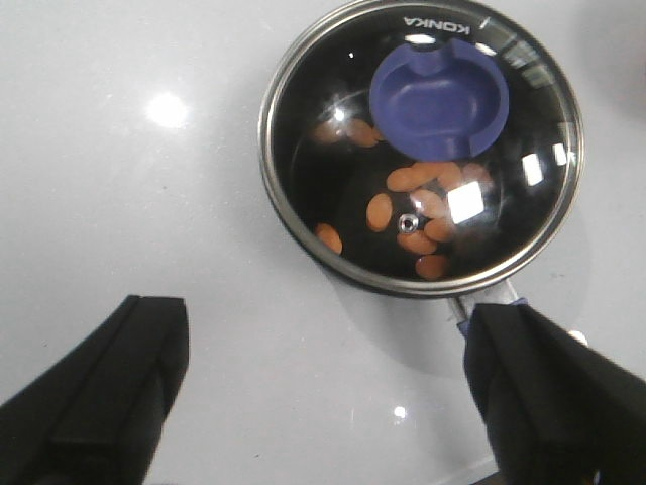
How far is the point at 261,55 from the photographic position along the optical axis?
378 mm

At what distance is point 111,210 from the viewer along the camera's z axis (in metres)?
0.355

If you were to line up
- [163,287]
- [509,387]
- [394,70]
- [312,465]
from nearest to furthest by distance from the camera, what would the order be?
[509,387] → [394,70] → [312,465] → [163,287]

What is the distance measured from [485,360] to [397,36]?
233 millimetres

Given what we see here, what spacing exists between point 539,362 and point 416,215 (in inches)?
9.59

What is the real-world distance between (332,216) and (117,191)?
156 millimetres

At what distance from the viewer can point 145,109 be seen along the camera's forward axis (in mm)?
370

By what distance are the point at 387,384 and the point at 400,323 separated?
4.0cm

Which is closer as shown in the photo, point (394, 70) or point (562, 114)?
point (394, 70)

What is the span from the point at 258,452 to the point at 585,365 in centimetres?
28.5

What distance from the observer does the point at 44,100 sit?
371 mm

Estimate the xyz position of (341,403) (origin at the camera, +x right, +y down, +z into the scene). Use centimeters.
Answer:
(1.2, 12.1, 32.7)

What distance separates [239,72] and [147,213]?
0.125 meters

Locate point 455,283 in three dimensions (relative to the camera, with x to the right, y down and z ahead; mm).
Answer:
(68, 33, 256)

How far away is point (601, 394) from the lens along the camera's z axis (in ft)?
0.239

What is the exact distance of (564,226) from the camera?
0.351m

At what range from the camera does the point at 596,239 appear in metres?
0.349

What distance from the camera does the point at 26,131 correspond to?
36.6 cm

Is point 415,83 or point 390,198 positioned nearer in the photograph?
point 415,83

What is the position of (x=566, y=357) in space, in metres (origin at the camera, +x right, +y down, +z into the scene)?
(0.040, 0.023, 0.083)

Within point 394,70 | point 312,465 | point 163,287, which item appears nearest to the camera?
point 394,70

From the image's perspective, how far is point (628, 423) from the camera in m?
0.067

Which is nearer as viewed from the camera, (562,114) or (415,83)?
(415,83)
